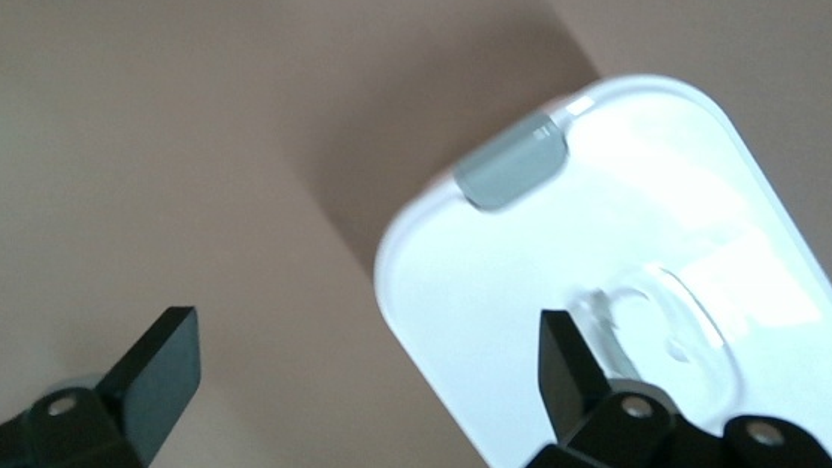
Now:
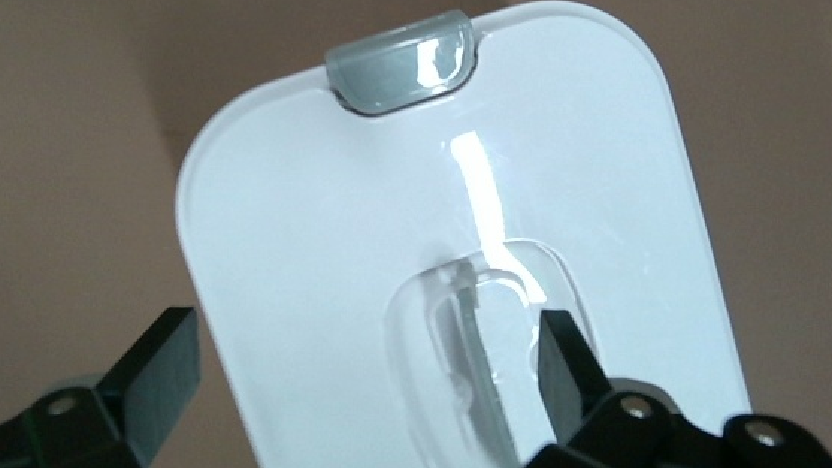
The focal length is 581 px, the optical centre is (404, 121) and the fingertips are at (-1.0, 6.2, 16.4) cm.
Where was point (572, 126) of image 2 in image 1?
[656, 172]
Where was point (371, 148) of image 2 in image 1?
[506, 231]
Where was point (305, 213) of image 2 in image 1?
[471, 287]
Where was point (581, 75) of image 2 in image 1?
[654, 133]
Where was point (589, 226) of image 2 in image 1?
[689, 242]
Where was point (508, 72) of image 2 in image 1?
[594, 147]
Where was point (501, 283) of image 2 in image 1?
[632, 300]
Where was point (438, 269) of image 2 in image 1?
[578, 300]
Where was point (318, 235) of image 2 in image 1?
[485, 300]
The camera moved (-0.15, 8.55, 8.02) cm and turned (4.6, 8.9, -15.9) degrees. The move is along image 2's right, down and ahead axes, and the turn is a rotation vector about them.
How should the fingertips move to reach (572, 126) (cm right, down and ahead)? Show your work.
Match in image 1: (656, 172)
Lens distortion: small
With the camera's turn undone = (656, 172) rotated by (-4.6, -8.9, 15.9) degrees = (530, 268)
Disparity in y = 268 - 126 = 142 px
Pixels from centre = 268 - 121 = 147 px
Depth = (focal length × move down - pixels from centre × move ahead) / disparity = (581 × 8.55 - 147 × 8.02) / 142 = (4967.55 - 1178.94) / 142 = 3788.61 / 142 = 26.7 cm
Right of the camera = (x - centre x) × depth / focal length = (572 - 404) × 26.7 / 581 = 7.7 cm
Down from the camera = (y - centre y) × depth / focal length = (126 - 121) × 26.7 / 581 = 0.2 cm
Offset = (right, down, depth) - fingertips = (7.7, 0.2, 26.7) - (-1.0, 6.2, 16.4) = (8.7, -6.0, 10.3) cm
Would closing now pinch that exact spot? no
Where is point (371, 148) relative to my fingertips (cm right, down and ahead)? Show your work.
Match in image 1: (506, 231)
Lens distortion: small
With the camera's turn undone = (506, 231) rotated by (-4.6, -8.9, 15.9) degrees = (376, 290)
Disparity in y = 290 - 148 = 142 px
Pixels from centre = 290 - 121 = 169 px
Depth = (focal length × move down - pixels from centre × move ahead) / disparity = (581 × 8.55 - 169 × 8.02) / 142 = (4967.55 - 1355.38) / 142 = 3612.17 / 142 = 25.4 cm
Right of the camera = (x - centre x) × depth / focal length = (371 - 404) × 25.4 / 581 = -1.4 cm
Down from the camera = (y - centre y) × depth / focal length = (148 - 121) × 25.4 / 581 = 1.2 cm
Offset = (right, down, depth) - fingertips = (-1.4, 1.2, 25.4) - (-1.0, 6.2, 16.4) = (-0.4, -5.0, 9.0) cm
Would closing now pinch that exact spot? no
